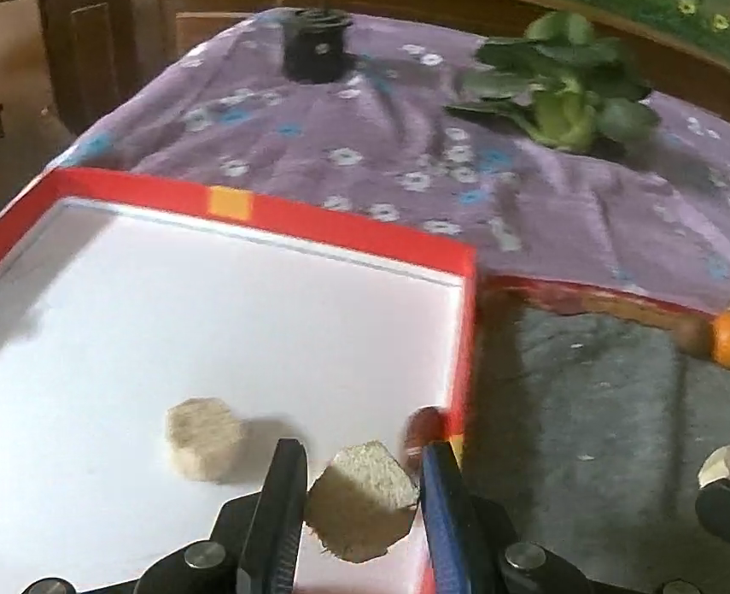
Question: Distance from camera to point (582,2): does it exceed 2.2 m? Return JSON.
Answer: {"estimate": false}

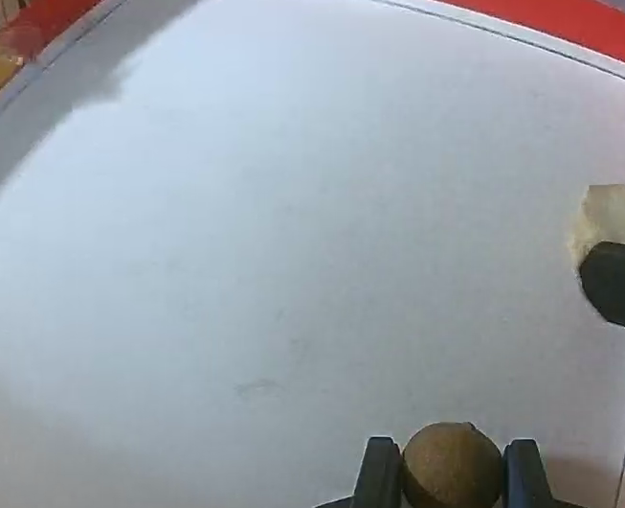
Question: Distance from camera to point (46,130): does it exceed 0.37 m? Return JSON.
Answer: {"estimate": false}

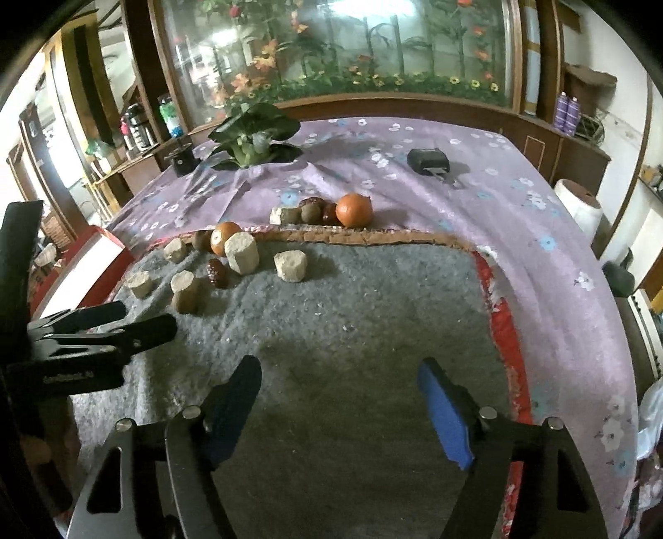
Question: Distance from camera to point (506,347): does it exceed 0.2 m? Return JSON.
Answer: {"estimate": false}

